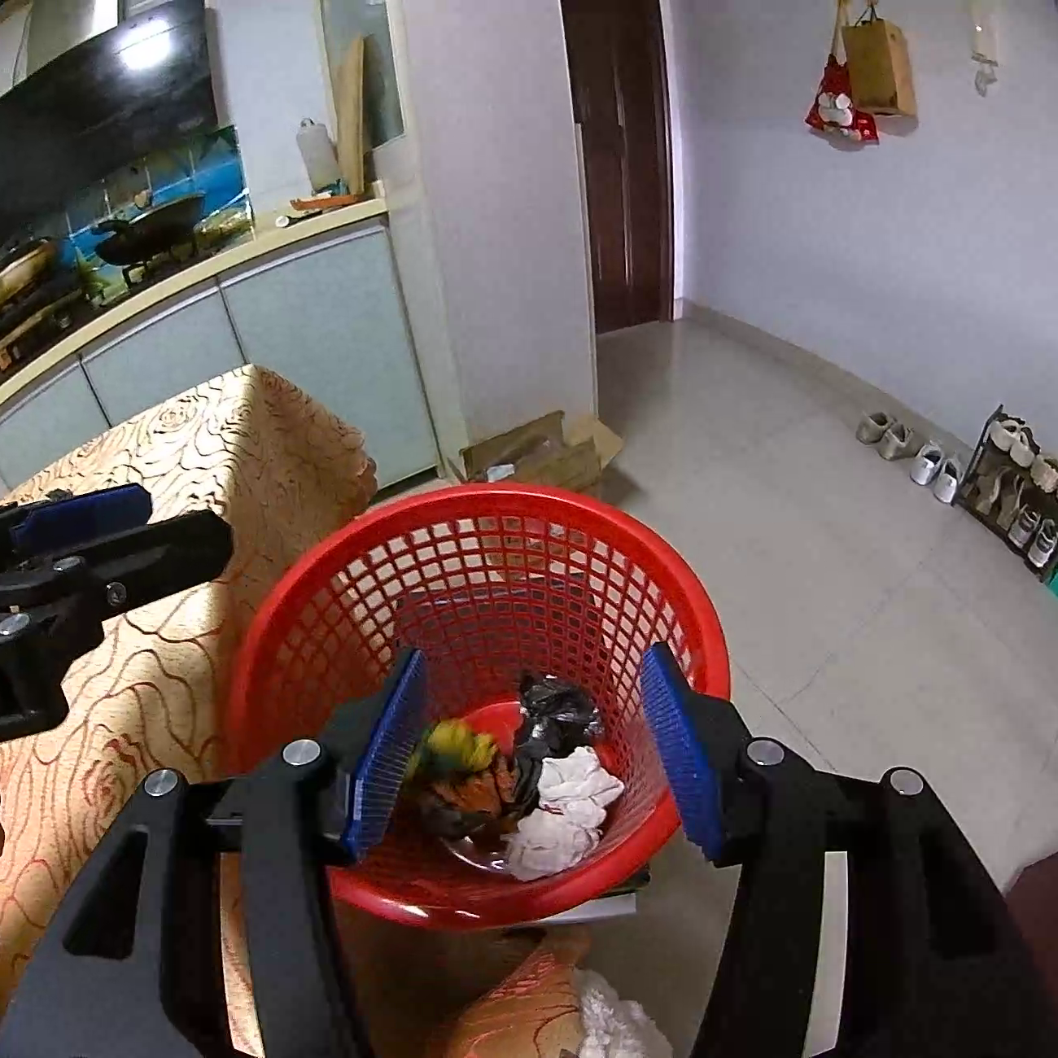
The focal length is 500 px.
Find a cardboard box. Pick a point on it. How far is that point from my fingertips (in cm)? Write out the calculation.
Where the fingertips would meet: pixel (538, 672), depth ≈ 12.9 cm
Cardboard box: pixel (554, 453), depth ≈ 102.3 cm
Forward = object depth − fingertip depth = 102.3 − 12.9 = 89.4 cm
Right of the fingertips ≈ 4.0 cm
Down from the fingertips ≈ -20.2 cm
Total distance = √(forward² + right² + down²) = √(89.4² + 4.0² + (-20.2)²) = 91.7 cm
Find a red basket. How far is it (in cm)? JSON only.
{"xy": [504, 582], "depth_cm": 28.8}
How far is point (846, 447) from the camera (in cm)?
134.6
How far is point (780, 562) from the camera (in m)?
1.060
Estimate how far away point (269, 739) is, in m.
0.179
